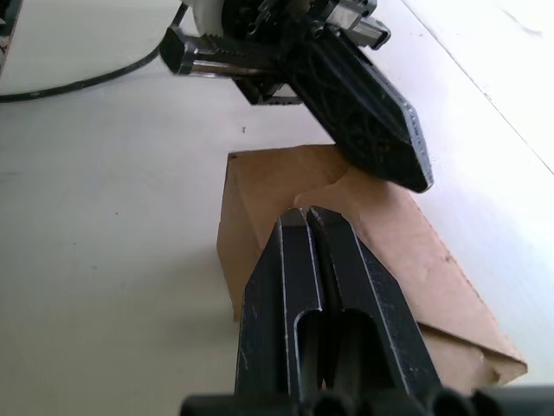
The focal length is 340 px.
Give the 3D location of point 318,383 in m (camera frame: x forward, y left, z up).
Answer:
(0.064, -0.008, -0.033)

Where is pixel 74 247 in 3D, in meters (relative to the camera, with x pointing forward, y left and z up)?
(0.162, 0.098, -0.020)

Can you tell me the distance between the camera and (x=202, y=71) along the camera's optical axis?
0.378 ft

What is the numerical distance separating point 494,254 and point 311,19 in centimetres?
16.7

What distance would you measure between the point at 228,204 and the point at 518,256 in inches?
6.90

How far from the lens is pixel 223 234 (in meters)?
0.150

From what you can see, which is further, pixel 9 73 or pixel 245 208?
pixel 9 73

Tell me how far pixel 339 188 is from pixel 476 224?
0.441 feet

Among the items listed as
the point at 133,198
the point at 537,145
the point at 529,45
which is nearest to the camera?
the point at 133,198

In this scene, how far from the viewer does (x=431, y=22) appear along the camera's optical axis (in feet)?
1.188

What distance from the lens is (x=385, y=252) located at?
10.7 cm

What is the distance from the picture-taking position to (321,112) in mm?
131

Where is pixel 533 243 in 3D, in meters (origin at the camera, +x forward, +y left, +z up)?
(0.204, -0.155, -0.023)

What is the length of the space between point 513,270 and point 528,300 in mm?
17

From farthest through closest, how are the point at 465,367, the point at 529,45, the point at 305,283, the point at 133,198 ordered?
the point at 529,45 > the point at 133,198 > the point at 465,367 > the point at 305,283

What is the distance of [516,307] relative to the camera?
0.178 meters

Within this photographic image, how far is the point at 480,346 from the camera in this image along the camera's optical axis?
9.0 centimetres

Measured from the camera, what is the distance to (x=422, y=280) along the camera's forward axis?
102mm

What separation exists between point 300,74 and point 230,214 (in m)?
0.061

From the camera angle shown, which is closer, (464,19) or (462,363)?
(462,363)

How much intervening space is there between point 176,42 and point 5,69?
7.74 inches

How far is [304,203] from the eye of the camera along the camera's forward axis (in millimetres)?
113

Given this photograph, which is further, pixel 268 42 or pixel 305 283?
pixel 268 42
